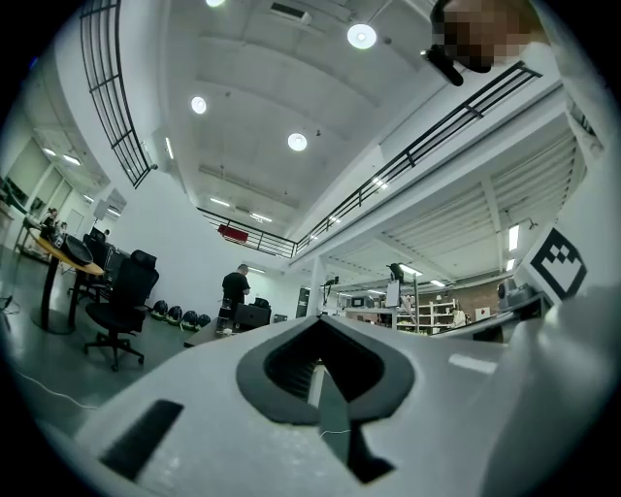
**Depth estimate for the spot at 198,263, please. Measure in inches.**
118.8 inches

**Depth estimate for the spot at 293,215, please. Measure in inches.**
313.9 inches

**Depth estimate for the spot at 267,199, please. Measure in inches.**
279.8 inches

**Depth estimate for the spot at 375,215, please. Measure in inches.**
85.6 inches

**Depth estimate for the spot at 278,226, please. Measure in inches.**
358.3 inches

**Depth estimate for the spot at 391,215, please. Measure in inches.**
74.4 inches

